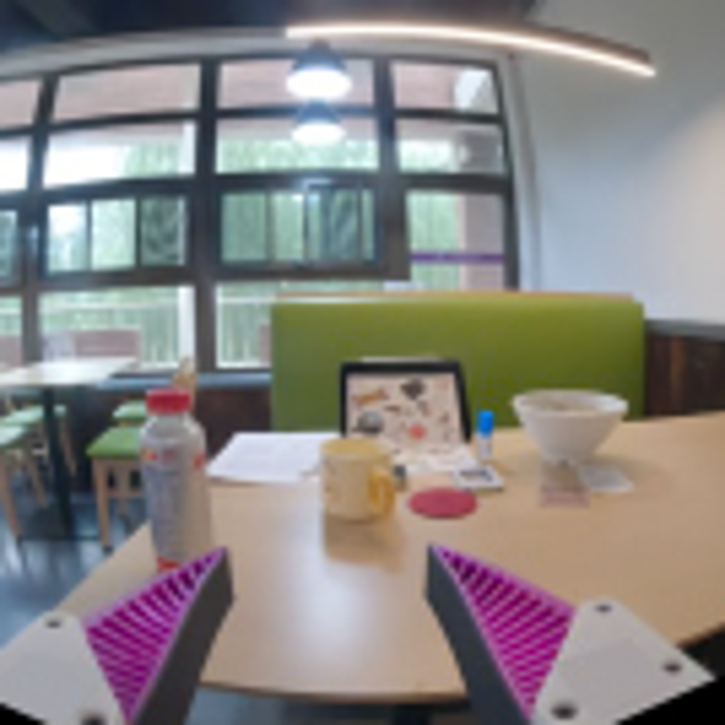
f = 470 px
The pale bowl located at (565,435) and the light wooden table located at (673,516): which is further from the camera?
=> the pale bowl
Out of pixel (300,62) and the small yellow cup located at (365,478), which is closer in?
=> the small yellow cup located at (365,478)
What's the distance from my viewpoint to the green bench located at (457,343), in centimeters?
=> 145.2 centimeters
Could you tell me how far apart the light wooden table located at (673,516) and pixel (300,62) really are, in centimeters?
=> 220.0 centimeters
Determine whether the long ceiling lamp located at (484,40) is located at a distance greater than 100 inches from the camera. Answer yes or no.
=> no
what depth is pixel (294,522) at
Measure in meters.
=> 0.520 meters
